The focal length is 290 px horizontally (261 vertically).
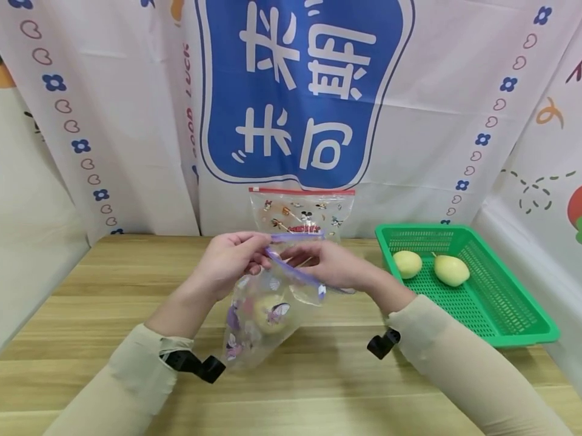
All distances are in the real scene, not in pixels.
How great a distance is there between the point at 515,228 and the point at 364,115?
480mm

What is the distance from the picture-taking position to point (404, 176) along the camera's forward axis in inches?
28.85

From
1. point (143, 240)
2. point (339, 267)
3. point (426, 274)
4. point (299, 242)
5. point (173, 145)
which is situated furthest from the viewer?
point (143, 240)

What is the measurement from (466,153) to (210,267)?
0.675 m

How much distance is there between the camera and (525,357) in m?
0.536

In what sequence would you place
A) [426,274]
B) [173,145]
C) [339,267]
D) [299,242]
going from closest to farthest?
1. [339,267]
2. [299,242]
3. [173,145]
4. [426,274]

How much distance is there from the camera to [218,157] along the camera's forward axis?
65.8 centimetres

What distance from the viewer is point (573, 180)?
0.518 meters

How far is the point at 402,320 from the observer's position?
0.355 metres

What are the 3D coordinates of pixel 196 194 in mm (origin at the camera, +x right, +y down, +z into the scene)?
(-240, -67, 776)

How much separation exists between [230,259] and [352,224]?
49.8cm

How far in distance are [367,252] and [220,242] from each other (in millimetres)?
453

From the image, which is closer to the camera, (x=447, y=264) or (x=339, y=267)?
(x=339, y=267)

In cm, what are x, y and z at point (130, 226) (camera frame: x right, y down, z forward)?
(-42.5, 2.4, 83.4)

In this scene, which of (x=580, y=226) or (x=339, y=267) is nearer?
(x=339, y=267)

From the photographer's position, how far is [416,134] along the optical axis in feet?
2.192

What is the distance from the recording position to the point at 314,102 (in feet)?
1.927

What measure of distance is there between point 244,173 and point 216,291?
1.231 ft

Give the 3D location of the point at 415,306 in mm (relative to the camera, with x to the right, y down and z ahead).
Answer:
(157, 125, 354)

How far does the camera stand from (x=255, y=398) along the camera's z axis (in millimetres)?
465

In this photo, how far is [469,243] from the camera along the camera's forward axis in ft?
2.313

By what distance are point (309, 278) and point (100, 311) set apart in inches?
17.47

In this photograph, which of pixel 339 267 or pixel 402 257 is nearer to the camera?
pixel 339 267
